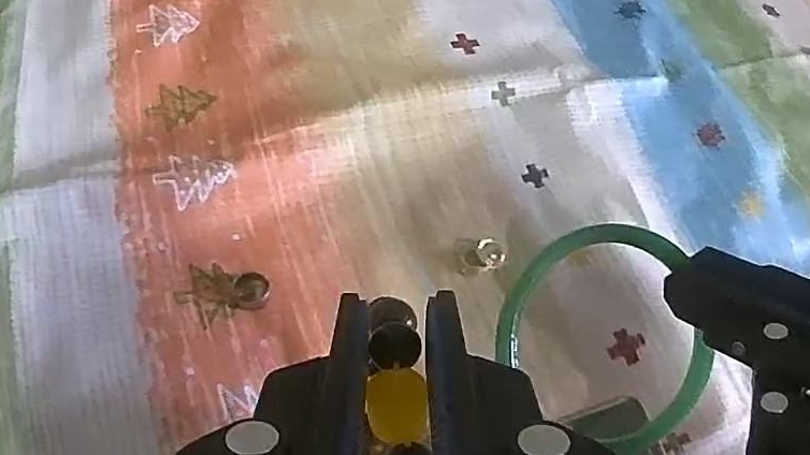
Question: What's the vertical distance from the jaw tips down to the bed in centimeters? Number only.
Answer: 17.6

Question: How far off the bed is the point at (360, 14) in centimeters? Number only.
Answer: 0.0

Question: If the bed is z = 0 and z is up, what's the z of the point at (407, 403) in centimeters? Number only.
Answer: 18.0

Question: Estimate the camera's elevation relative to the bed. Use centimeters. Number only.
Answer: 30.0

